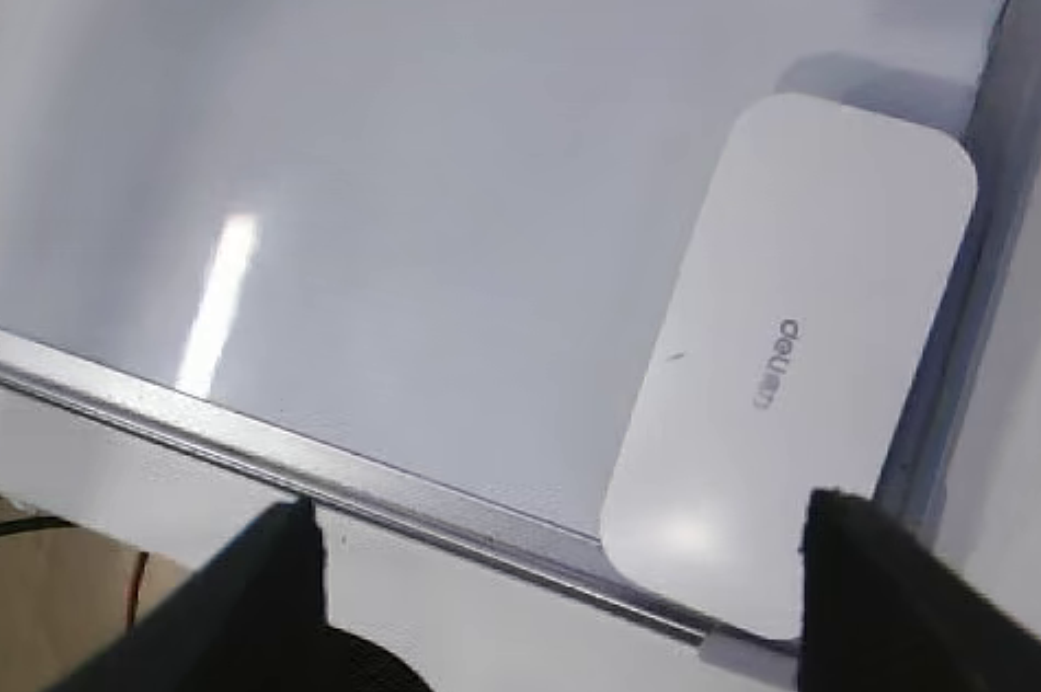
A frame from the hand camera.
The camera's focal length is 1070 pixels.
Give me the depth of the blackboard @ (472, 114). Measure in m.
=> 0.318 meters.
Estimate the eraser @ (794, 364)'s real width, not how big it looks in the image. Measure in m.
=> 0.059 meters.
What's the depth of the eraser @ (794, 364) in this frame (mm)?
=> 254 millimeters.
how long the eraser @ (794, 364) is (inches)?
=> 5.0 inches.
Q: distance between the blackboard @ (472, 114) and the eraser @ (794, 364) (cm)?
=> 12.7 centimeters.
